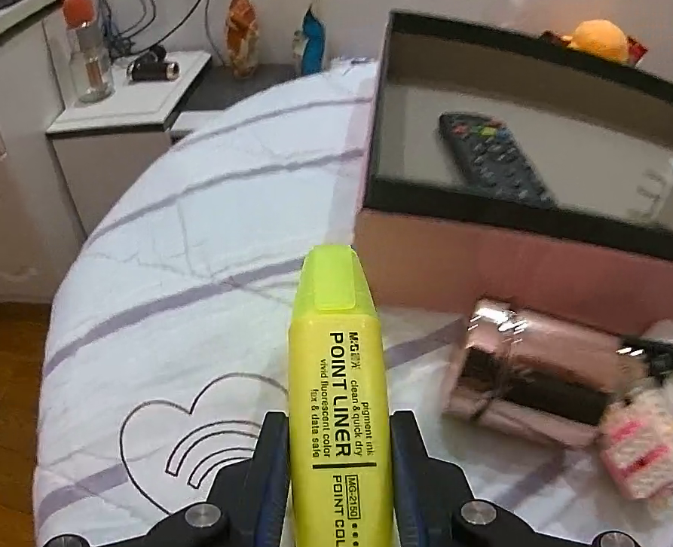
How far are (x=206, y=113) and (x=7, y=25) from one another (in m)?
0.488

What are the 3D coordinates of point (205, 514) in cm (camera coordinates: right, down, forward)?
(-2.4, 4.3, 7.3)

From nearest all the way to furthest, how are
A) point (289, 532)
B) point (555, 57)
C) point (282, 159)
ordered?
point (289, 532)
point (282, 159)
point (555, 57)

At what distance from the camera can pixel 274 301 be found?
0.608ft

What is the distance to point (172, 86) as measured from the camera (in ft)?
3.125

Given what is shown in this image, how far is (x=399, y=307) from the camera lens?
188 millimetres

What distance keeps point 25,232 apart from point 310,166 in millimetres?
924

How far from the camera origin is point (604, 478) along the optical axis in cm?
13.7

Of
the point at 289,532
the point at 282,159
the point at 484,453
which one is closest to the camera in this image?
the point at 289,532

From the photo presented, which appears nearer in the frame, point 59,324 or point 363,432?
point 363,432

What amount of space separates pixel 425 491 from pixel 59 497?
12.5cm

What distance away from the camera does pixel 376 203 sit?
15.8 cm

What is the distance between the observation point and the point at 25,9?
0.677 metres

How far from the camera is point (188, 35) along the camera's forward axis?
1.072m

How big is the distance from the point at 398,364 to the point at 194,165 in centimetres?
16.2

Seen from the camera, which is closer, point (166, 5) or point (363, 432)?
point (363, 432)

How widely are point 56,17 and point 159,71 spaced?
288mm

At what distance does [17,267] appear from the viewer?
3.136 feet

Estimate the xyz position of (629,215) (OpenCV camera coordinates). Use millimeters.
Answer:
(180, -39, 243)

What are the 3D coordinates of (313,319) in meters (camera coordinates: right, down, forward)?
(-0.006, 0.012, 0.122)

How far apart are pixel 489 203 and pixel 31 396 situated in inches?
43.47

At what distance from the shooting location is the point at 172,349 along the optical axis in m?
0.166

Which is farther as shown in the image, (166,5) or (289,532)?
(166,5)
